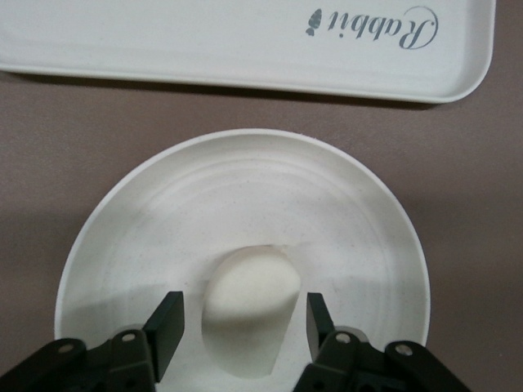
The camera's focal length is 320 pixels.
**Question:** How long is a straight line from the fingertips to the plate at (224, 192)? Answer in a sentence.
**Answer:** The gap between the jaw tips and the plate at (224, 192) is about 68 mm.

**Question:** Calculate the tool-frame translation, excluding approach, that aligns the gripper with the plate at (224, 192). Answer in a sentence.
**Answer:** Move the gripper 12 mm to the left and 65 mm up.

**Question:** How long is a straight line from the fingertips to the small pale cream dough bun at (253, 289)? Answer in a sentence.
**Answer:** The gap between the jaw tips and the small pale cream dough bun at (253, 289) is about 20 mm.

